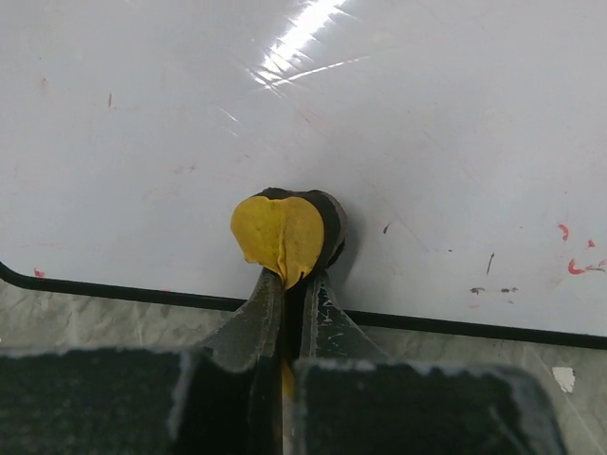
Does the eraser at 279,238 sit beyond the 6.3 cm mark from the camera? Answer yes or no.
yes
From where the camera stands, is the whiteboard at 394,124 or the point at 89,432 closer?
That's the point at 89,432.
